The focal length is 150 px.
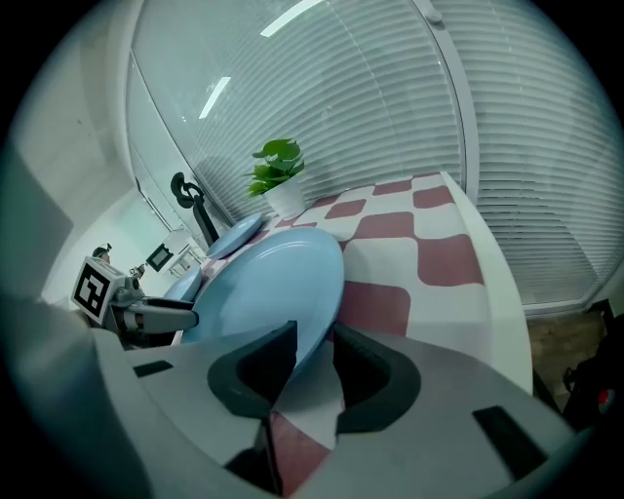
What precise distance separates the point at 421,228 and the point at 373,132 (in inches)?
11.08

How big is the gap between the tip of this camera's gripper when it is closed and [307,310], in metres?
0.034

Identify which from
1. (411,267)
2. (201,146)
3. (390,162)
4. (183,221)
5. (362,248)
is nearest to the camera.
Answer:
(411,267)

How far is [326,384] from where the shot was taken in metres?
0.084

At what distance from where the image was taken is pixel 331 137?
33.2 cm

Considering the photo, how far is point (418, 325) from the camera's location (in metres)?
0.087

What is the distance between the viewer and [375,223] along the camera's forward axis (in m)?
0.206

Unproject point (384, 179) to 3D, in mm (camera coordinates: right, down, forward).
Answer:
(178, -171, 322)

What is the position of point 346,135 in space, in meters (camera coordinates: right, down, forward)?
(0.086, -0.287, 0.314)

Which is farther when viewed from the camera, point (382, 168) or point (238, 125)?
point (238, 125)

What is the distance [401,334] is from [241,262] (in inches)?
9.74

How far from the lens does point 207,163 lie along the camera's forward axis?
595 mm

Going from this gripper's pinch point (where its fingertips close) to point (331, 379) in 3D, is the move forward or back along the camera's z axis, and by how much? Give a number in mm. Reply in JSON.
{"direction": "back", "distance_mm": 21}

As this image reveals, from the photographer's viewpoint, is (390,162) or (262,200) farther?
(262,200)

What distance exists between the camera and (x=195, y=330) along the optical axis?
0.155m

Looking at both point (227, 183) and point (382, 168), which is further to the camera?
point (227, 183)

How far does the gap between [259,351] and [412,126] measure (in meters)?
0.442

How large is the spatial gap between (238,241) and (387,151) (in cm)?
46.5

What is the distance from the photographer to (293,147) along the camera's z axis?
32.7cm

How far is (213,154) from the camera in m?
0.539

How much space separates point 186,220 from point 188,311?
1.696 metres

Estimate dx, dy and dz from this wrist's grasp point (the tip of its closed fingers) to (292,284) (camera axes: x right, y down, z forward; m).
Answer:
(-0.016, -0.012, 0.059)

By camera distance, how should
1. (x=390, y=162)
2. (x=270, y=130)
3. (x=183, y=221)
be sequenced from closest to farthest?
1. (x=390, y=162)
2. (x=270, y=130)
3. (x=183, y=221)

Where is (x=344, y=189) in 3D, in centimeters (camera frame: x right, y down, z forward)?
(9.0, -16.7, 39.0)

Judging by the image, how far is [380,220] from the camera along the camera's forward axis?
0.206 metres

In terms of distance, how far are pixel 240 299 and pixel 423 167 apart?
0.462m

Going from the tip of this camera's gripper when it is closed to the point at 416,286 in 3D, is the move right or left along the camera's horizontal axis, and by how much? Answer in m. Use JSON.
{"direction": "right", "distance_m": 0.098}
